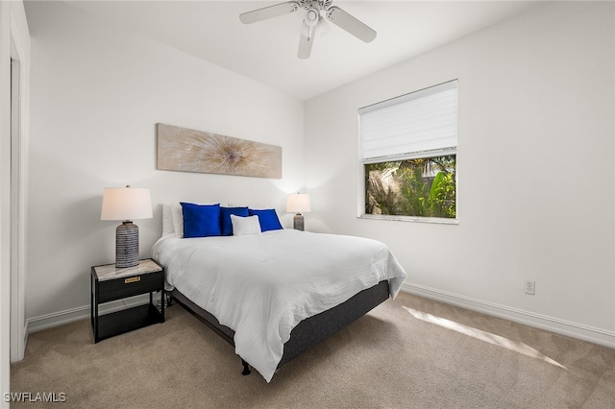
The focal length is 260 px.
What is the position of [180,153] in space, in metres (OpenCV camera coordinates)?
(-1.48, -0.60, 3.06)

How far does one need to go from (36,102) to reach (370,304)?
11.0 feet

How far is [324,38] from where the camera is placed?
2828mm

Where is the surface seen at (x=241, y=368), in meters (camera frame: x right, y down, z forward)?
(-0.43, 1.07, 1.72)

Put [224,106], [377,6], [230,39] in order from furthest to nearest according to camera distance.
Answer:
[224,106]
[230,39]
[377,6]

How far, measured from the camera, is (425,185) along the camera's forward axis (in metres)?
3.24

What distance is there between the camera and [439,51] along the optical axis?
2.96 metres

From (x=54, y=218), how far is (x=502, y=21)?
4509 millimetres

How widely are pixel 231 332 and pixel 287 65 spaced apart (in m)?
3.14

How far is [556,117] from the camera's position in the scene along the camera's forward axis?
7.33 ft

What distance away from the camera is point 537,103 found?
233 centimetres

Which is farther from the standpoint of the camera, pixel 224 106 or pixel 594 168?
pixel 224 106

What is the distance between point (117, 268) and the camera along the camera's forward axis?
7.51ft

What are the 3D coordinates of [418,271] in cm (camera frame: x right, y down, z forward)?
(132, 79, 313)

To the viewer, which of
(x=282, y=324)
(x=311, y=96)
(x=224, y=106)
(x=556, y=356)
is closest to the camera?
(x=282, y=324)

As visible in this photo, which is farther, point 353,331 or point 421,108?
point 421,108

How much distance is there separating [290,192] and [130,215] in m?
2.44

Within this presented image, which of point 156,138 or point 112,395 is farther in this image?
point 156,138

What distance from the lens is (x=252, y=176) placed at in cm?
378

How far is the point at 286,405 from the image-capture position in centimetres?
141

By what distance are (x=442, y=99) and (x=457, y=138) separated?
1.68 feet

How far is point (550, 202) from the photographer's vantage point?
2266 millimetres

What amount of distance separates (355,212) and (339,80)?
75.4 inches
